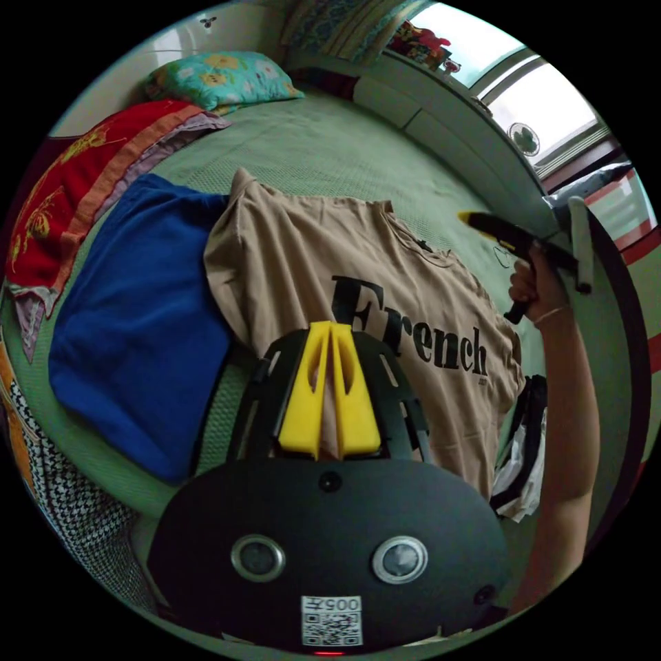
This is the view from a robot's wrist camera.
The spot at pixel 227,397: less than 10 centimetres from camera? (yes/no)
No
The spot at pixel 204,454: less than 33 centimetres from camera? (yes/no)
Yes
The spot at pixel 345,287: less than 70 centimetres from camera? (yes/no)
Yes
The spot at pixel 326,253: less than 63 centimetres from camera? (yes/no)
Yes
